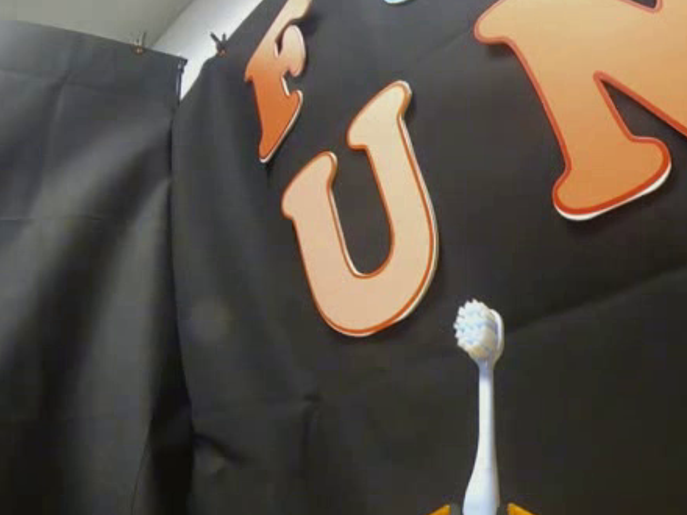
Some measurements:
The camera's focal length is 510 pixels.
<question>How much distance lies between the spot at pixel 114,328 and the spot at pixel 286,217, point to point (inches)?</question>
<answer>About 17.7 inches.</answer>
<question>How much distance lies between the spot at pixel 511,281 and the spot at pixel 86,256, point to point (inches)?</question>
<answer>About 34.5 inches.</answer>
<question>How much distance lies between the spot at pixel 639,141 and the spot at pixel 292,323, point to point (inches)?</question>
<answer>About 25.2 inches.</answer>
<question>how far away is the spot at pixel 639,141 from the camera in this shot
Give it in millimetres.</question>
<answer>Somewhere near 384 millimetres.</answer>
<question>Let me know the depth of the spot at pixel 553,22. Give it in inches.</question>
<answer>Close to 17.8 inches.</answer>
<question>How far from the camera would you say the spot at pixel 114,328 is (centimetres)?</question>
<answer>It's 95.0 centimetres away.</answer>
